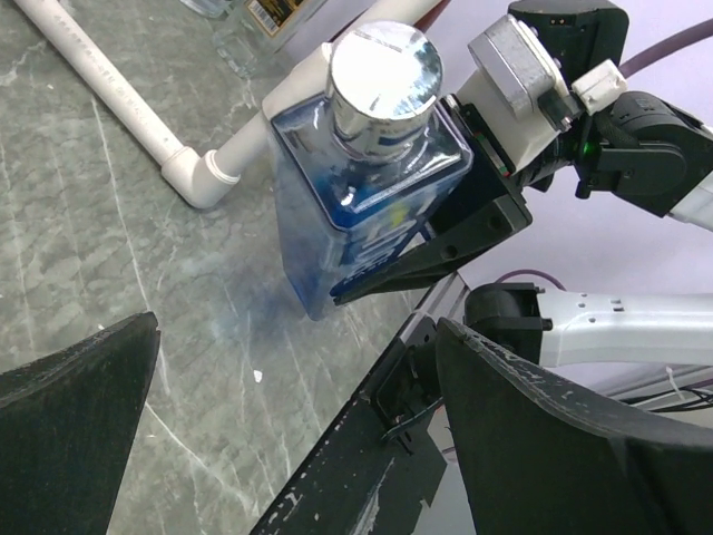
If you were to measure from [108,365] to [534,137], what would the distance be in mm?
239

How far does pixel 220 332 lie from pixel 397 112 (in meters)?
0.270

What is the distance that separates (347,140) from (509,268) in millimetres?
658

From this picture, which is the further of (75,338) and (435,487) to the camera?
(435,487)

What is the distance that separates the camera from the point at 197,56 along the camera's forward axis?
0.522 meters

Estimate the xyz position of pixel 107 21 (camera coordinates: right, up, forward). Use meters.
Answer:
(-0.235, 0.233, 0.434)

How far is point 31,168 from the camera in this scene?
302mm

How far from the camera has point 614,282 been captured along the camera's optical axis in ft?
2.357

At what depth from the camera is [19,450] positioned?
7.5 centimetres

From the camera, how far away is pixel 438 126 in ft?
0.578

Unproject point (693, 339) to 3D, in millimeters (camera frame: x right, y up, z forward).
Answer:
(286, -61, 432)

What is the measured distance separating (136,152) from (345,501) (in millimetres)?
330

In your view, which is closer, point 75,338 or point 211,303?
point 75,338

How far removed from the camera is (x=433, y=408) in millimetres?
512

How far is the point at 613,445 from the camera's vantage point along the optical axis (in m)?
0.065

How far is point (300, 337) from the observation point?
1.418 feet

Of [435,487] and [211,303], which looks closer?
[211,303]
